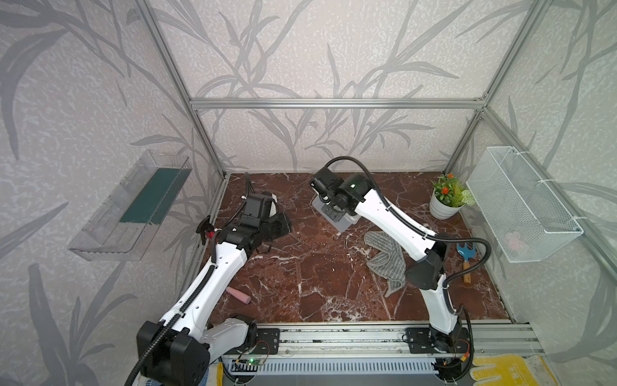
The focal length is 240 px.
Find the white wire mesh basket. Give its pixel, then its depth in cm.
(535, 230), 61.7 cm
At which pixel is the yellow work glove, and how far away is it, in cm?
(507, 366), 70.6 cm
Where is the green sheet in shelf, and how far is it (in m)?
(156, 202), 0.638 m
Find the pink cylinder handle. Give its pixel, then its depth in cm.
(240, 296), 82.7 cm
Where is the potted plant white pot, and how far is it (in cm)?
(451, 191), 94.3 cm
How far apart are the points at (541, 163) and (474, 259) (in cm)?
40.9
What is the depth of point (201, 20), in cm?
75.7
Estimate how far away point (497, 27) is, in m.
0.777
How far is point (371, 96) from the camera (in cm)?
96.2
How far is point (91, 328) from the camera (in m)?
0.583
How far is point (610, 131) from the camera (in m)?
0.564
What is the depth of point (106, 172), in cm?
62.0
